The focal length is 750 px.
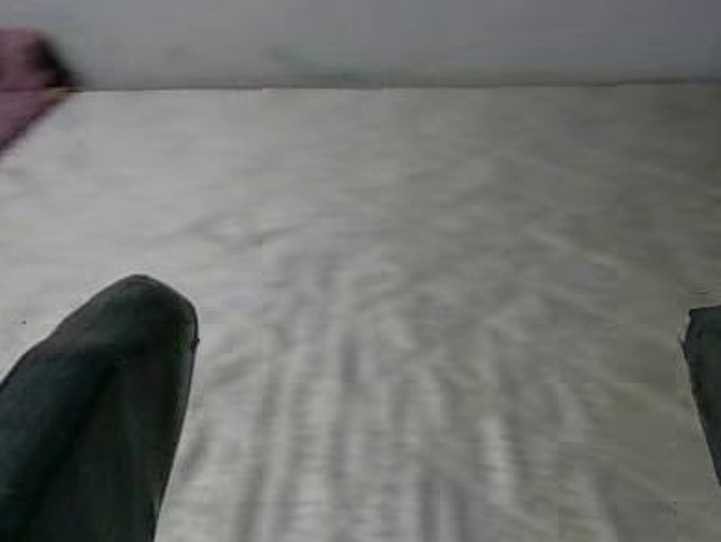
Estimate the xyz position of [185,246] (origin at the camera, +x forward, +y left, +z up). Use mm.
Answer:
(933, 214, 29)

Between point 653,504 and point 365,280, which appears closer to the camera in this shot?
point 653,504

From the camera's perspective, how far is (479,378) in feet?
2.34

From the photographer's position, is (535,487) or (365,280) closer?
(535,487)

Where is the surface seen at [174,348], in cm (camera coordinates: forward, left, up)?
(9.2, 2.3, -0.9)

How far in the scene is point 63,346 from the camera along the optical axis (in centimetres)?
7.6

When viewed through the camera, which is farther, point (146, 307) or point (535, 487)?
point (535, 487)

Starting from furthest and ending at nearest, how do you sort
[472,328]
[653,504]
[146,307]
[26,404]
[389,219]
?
[389,219], [472,328], [653,504], [146,307], [26,404]

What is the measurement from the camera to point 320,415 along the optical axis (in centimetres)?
67.5

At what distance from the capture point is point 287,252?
917mm

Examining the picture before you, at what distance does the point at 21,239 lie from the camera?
964 millimetres

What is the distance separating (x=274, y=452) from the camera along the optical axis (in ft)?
2.10

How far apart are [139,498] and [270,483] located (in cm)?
55.1

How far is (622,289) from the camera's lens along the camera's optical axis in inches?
32.83

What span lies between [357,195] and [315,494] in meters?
0.53

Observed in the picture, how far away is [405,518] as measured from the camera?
1.892ft

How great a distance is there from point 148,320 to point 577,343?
71.6cm

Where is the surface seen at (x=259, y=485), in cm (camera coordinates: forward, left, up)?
(60.9, 8.1, -17.4)

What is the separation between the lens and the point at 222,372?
73.0 cm

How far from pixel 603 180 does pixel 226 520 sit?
2.421 ft

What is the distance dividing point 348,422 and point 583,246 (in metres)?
0.41

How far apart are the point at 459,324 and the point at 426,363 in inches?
2.90

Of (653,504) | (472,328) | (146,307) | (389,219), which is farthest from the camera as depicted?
(389,219)
